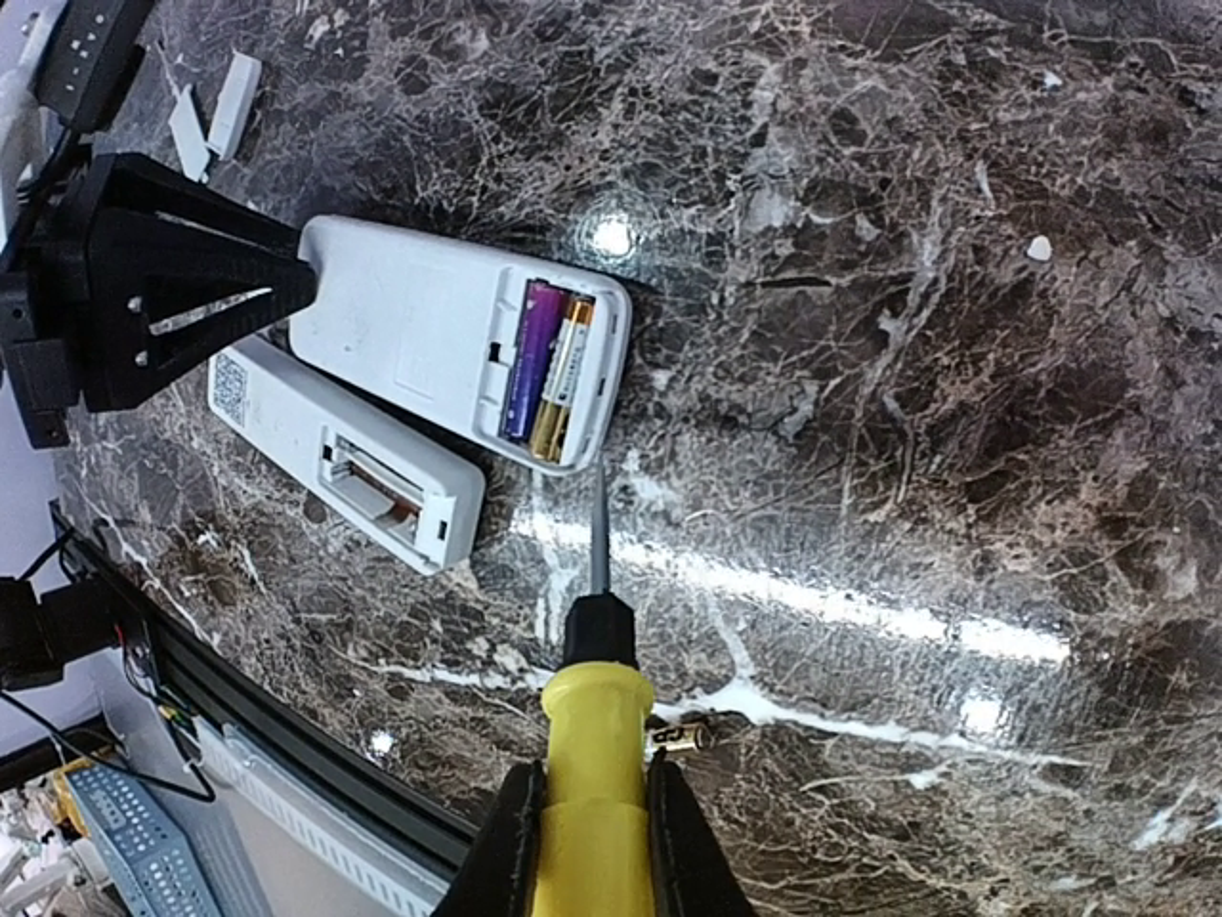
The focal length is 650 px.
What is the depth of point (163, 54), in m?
0.281
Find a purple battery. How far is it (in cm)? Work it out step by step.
Location: (545, 300)
Endpoints: (517, 439), (548, 286)
Size in pixels = √((548 - 517)² + (439 - 286)²) = 156 px
Real size ≈ 4.2 cm
Distance from the camera = focal length · real size / size in pixels = 650 · 4.2 / 156 = 17.5 cm
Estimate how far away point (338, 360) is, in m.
0.209
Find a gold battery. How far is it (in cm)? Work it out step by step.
Location: (548, 428)
Endpoints: (542, 459), (579, 297)
Size in pixels = √((579 - 542)² + (459 - 297)²) = 166 px
Real size ≈ 4.5 cm
Distance from the camera = focal length · real size / size in pixels = 650 · 4.5 / 166 = 17.6 cm
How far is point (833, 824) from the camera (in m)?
0.169
